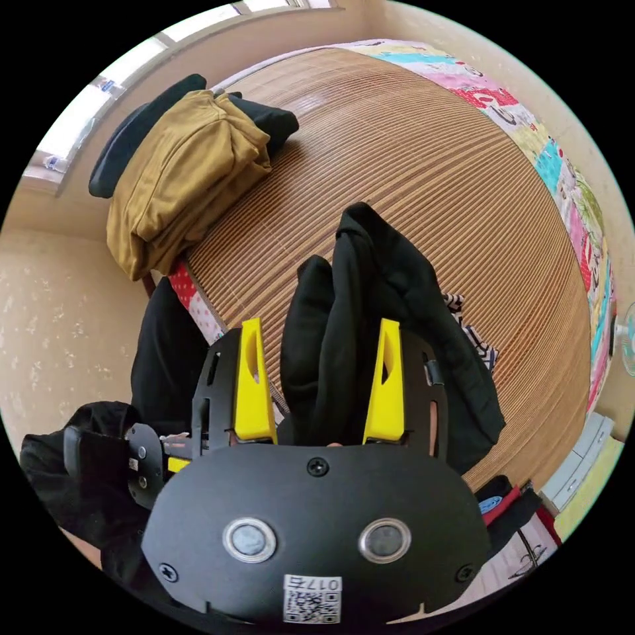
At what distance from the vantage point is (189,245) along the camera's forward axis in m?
0.230

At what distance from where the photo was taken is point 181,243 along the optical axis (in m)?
0.223

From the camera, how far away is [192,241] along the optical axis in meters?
0.229

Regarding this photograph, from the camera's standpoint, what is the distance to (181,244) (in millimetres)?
224

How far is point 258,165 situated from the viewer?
21.2 centimetres
